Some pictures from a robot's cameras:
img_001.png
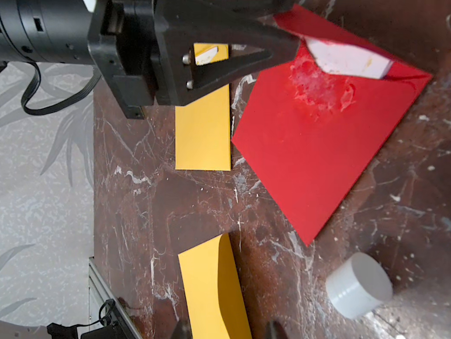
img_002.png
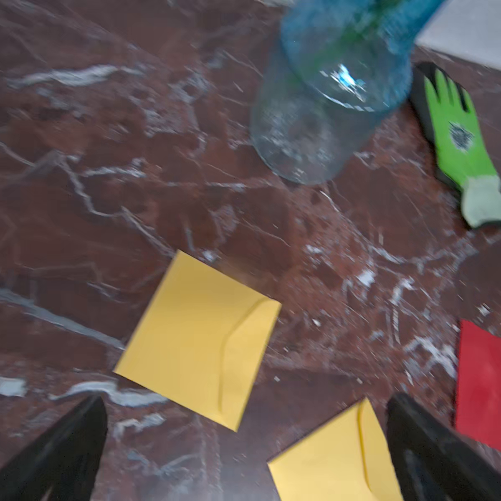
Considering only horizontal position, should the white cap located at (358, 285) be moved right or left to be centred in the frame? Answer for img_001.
left
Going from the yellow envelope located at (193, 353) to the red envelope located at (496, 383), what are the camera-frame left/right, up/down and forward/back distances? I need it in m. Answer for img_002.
0.320 m right, 0.053 m down, 0.063 m forward
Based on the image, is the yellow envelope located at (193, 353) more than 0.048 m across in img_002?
yep
